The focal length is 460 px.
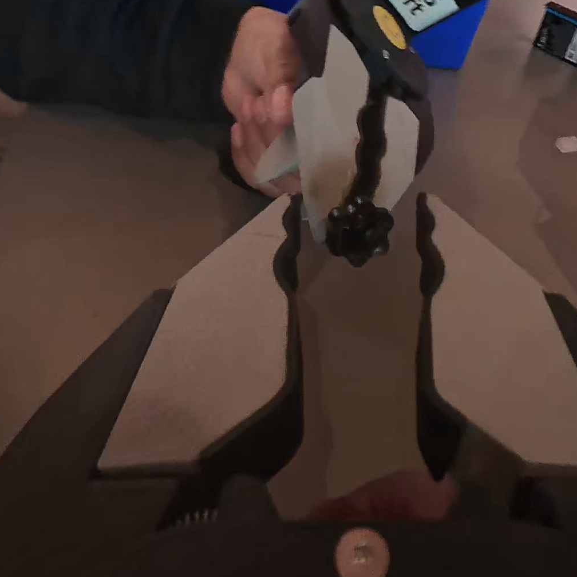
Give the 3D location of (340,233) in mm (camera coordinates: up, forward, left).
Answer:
(19, 144, -18)

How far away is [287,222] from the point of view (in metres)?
0.117

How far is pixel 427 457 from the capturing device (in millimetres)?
79

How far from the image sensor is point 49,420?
77mm

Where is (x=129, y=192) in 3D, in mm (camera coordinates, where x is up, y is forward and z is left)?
(64, 303, 96)

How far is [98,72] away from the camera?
32.0 cm

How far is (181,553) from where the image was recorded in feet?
0.183

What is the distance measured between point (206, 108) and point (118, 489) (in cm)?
29.2

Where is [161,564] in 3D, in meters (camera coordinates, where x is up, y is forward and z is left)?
(-0.028, 0.055, 0.013)

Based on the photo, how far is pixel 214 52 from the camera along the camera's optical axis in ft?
0.955

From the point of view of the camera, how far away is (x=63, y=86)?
1.098 feet

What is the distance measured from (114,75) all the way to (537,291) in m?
0.320

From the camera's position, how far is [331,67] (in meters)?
0.174

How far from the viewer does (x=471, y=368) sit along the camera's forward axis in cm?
7.4
